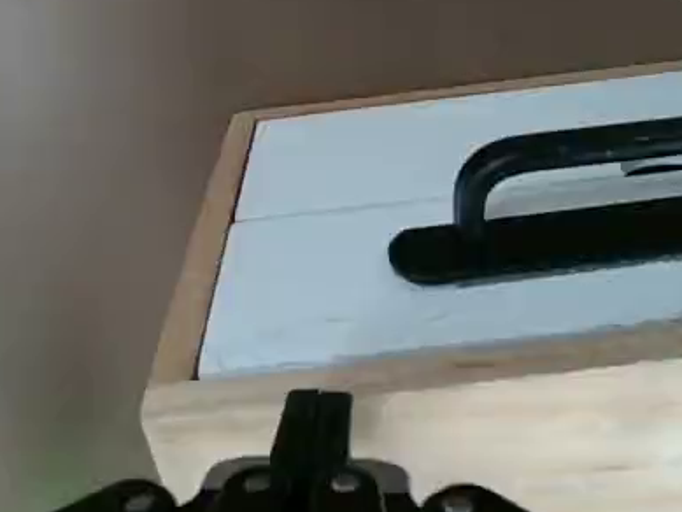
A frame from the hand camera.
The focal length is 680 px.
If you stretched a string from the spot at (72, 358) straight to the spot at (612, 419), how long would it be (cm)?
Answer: 34.1 cm
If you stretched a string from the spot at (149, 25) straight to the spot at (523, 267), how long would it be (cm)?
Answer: 21.8 cm
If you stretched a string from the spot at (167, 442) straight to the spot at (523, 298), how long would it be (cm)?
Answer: 10.0 cm
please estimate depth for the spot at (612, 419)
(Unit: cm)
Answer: 16.7 cm
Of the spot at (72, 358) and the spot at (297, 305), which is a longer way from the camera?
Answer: The spot at (72, 358)
